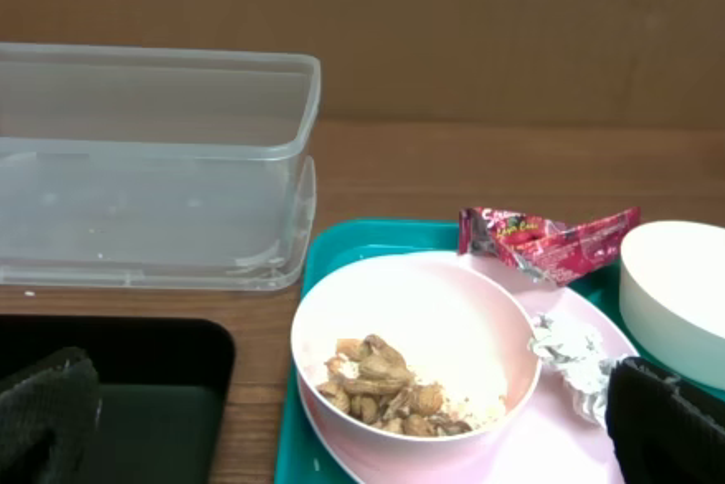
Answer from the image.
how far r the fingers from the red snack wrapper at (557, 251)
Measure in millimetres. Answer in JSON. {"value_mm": 302}
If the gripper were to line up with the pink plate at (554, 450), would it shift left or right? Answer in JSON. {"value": "right"}
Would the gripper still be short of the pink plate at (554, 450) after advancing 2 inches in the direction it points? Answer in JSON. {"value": true}
